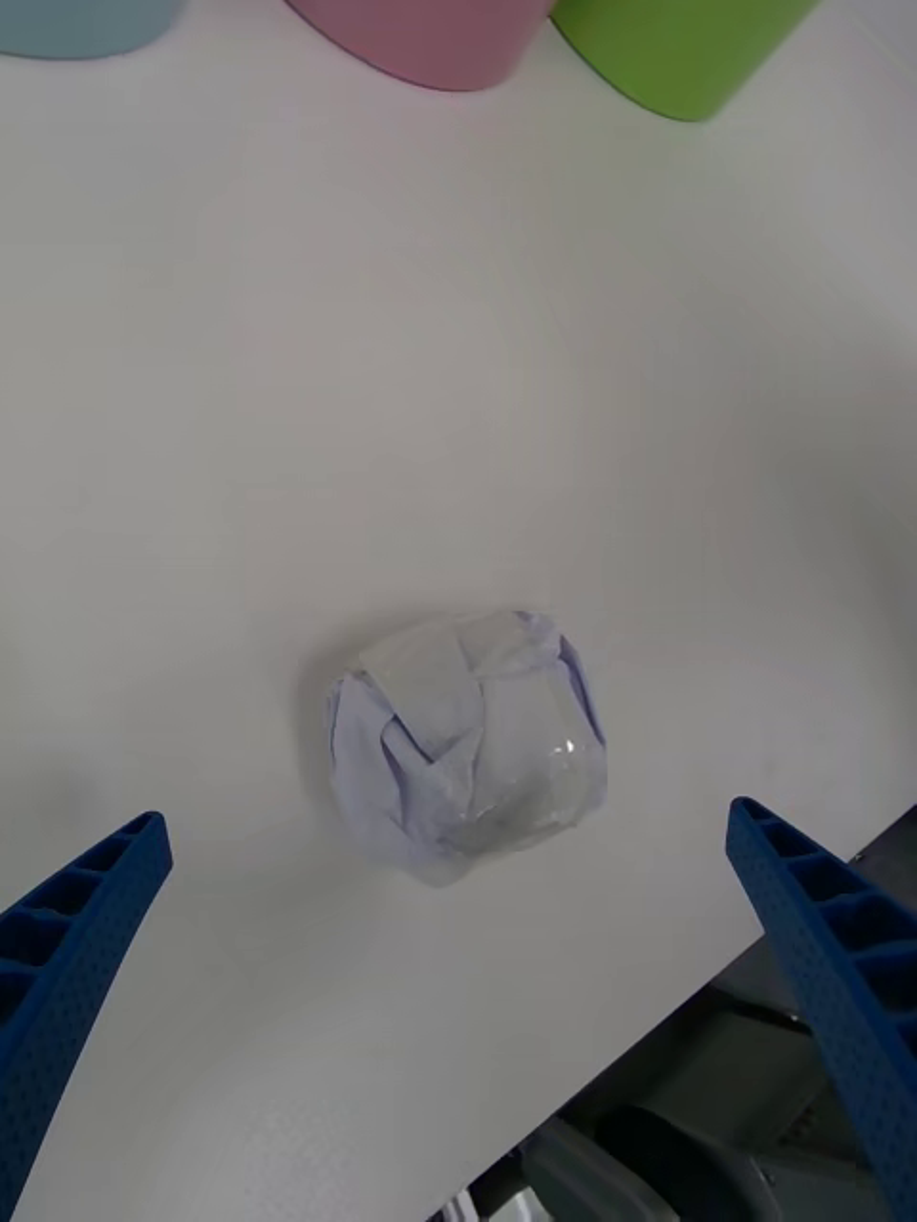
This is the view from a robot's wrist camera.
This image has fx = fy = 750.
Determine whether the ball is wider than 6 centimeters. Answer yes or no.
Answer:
yes
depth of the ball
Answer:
approximately 18.5 centimeters
